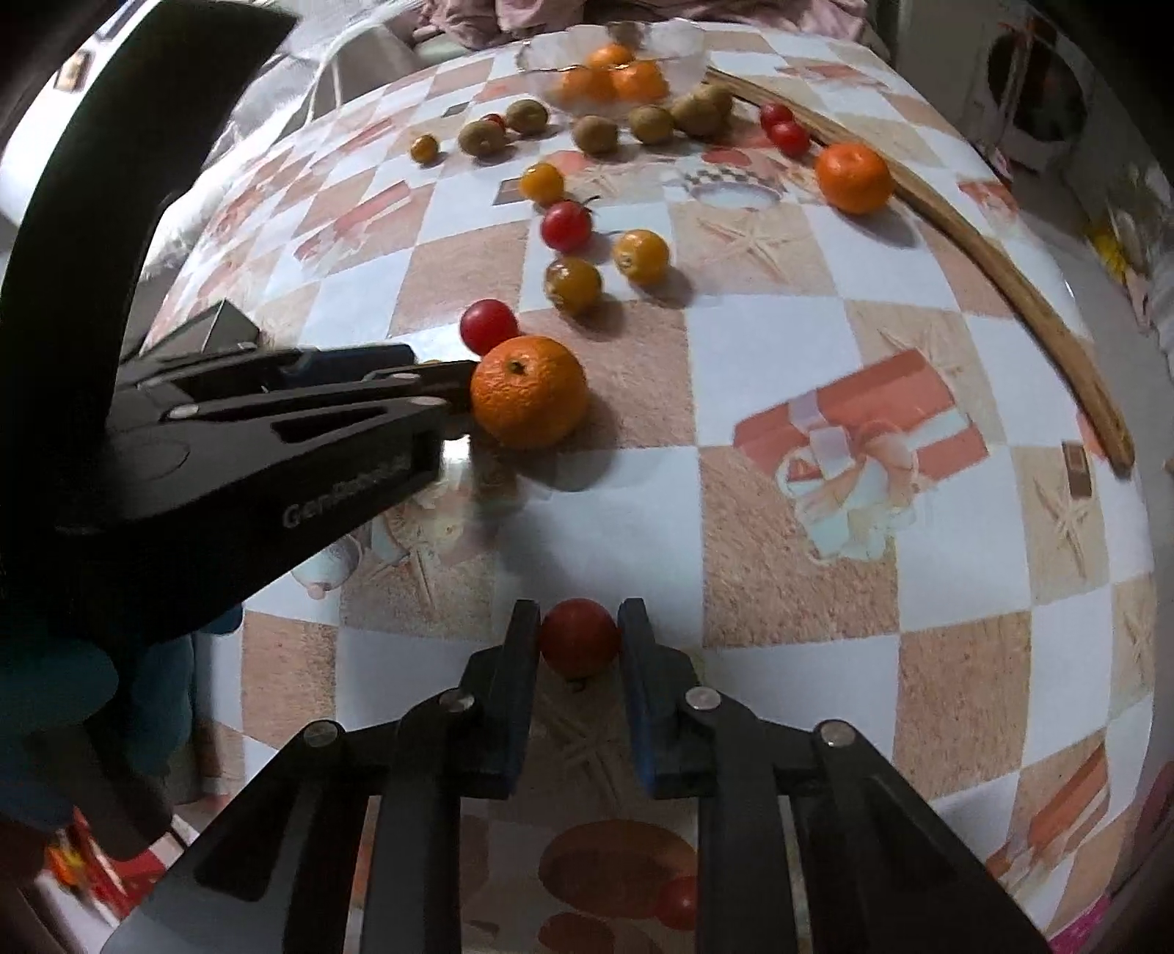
Could you tell me whether the orange near 527,389 would fit into a gap 0.05 m wide?
yes
For the red tomato near 580,634, is its width over 0.01 m?
yes
Depth estimate for the orange near 527,389, please.
0.127 m
